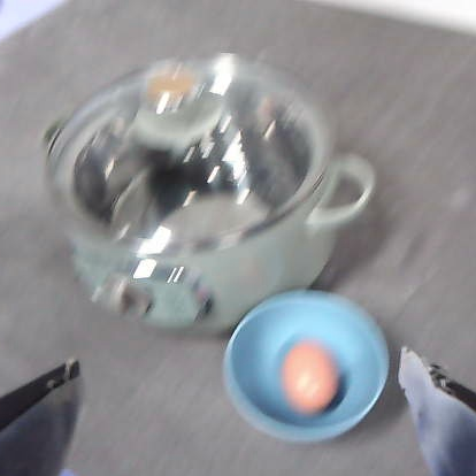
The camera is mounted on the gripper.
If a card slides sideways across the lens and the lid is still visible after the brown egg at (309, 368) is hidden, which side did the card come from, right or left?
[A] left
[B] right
[B] right
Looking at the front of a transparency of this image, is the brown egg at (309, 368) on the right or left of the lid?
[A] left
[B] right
[B] right
